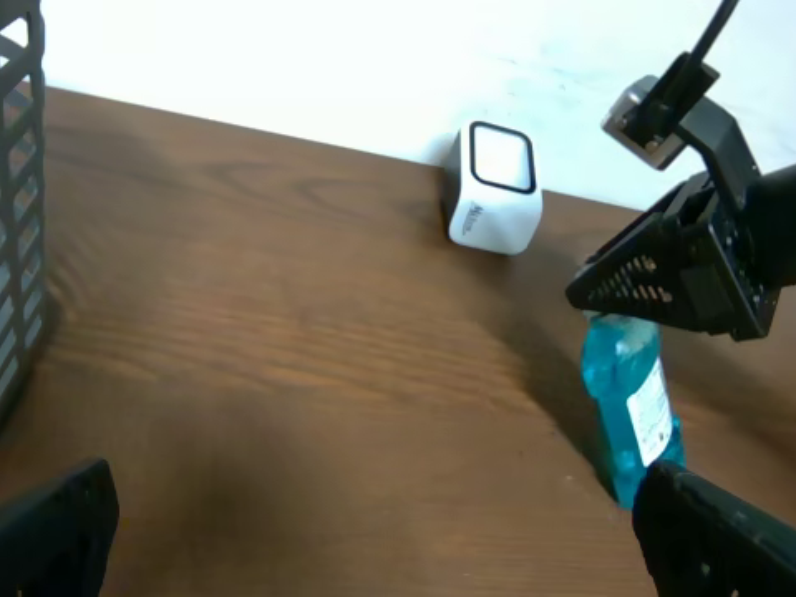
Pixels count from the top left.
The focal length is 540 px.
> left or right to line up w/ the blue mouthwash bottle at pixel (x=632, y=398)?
right
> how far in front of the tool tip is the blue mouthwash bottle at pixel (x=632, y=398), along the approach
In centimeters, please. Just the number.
20.6
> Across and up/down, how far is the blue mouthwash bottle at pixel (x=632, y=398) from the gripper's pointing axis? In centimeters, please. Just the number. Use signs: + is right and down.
(16.5, 13.3)
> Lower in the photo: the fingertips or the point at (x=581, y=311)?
the fingertips
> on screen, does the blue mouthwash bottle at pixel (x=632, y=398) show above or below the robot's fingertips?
above
